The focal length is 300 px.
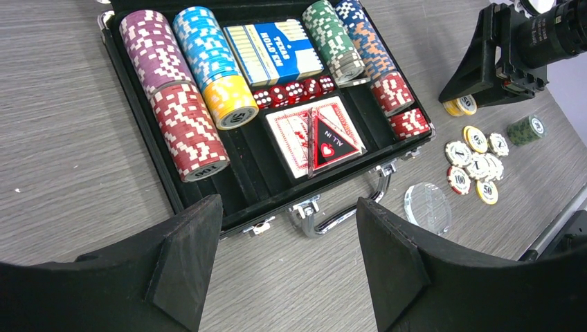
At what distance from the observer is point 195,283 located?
0.368 feet

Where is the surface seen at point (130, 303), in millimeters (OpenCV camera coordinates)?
(-37, 31, 68)

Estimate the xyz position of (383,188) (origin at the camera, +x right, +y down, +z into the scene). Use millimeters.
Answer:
(95, 23, 316)

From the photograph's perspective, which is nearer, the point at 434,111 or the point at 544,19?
the point at 544,19

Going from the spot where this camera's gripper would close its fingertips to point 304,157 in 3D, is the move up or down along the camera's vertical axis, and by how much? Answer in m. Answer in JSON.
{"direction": "up", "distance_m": 0.027}

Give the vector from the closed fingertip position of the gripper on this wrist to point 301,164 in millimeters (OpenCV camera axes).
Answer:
(10, -21, 122)

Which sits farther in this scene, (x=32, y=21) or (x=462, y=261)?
(x=32, y=21)

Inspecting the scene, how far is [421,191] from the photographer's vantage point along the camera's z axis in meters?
0.354

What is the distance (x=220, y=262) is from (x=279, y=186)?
80 mm

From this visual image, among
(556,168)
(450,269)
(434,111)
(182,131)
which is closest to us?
(450,269)

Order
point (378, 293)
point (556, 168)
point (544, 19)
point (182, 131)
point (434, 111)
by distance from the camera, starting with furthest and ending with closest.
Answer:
point (556, 168), point (434, 111), point (544, 19), point (182, 131), point (378, 293)

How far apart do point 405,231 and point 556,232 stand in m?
0.503

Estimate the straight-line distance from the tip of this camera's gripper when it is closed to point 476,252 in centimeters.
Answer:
8.8

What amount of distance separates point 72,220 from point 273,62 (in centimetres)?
21.6

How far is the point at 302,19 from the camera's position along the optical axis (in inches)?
13.25

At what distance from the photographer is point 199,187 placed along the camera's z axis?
243mm

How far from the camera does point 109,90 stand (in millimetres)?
253

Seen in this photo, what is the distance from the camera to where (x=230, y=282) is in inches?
9.47

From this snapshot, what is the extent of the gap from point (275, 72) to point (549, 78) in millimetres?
608

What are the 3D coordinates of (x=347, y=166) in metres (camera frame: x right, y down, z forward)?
(0.050, 0.000, 0.274)

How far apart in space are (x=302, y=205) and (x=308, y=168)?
0.037m

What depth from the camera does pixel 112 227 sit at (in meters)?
0.221

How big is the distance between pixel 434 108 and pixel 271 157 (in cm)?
27.6

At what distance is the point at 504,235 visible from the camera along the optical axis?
39.2cm

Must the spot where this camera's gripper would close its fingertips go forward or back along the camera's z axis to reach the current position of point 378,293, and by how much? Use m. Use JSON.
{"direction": "back", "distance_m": 0.038}

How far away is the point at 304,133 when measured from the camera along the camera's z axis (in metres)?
0.284

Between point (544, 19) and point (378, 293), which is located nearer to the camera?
point (378, 293)
